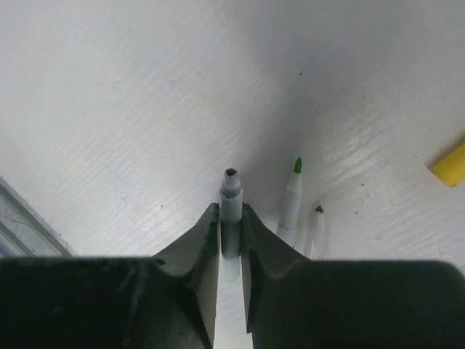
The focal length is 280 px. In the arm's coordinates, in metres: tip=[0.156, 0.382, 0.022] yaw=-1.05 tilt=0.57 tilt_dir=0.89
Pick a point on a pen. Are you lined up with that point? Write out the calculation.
Pen: pixel (231, 190)
Going straight down, the gripper lands at: (230, 210)
Error right in the image ≈ 0.006 m
Error up in the image ≈ 0.023 m
Image right, in the arm's axes = (cos(yaw), sin(yaw)) = (cos(-1.05), sin(-1.05)) = (0.498, -0.867)
Image up, in the arm's axes = (-sin(yaw), cos(yaw)) = (0.867, 0.498)
Move = error right × image right + error up × image up = 0.006 × (0.498, -0.867) + 0.023 × (0.867, 0.498) = (0.023, 0.006) m
New position = tip + move = (0.156, 0.382) + (0.023, 0.006) = (0.179, 0.388) m
Distance to move = √(0.023² + 0.006²) = 0.024 m
Lined up (within 0.02 m)? 0.024 ≥ 0.02, so no
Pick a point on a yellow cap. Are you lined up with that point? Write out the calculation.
Yellow cap: pixel (449, 170)
Going straight down, the gripper lands at: (230, 210)
Error right in the image ≈ 0.094 m
Error up in the image ≈ 0.030 m
Image right, in the arm's axes = (cos(yaw), sin(yaw)) = (cos(-1.05), sin(-1.05)) = (0.498, -0.867)
Image up, in the arm's axes = (-sin(yaw), cos(yaw)) = (0.867, 0.498)
Move = error right × image right + error up × image up = 0.094 × (0.498, -0.867) + 0.030 × (0.867, 0.498) = (0.073, -0.067) m
New position = tip + move = (0.156, 0.382) + (0.073, -0.067) = (0.229, 0.315) m
Distance to move = √(0.073² + (-0.067)²) = 0.099 m
Lined up (within 0.02 m)? 0.099 ≥ 0.02, so no
